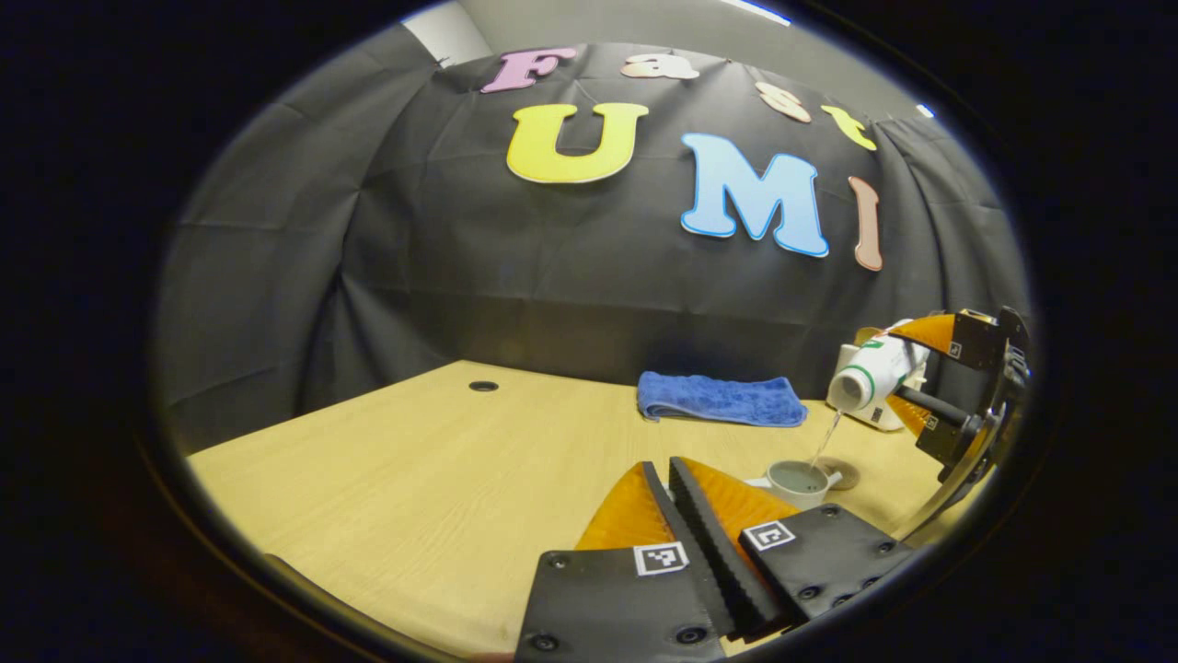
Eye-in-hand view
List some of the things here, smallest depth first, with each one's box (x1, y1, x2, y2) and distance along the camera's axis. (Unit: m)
- blue towel: [638, 371, 808, 427], 0.484 m
- blue letter M: [681, 134, 828, 257], 0.562 m
- yellow letter U: [506, 103, 649, 183], 0.592 m

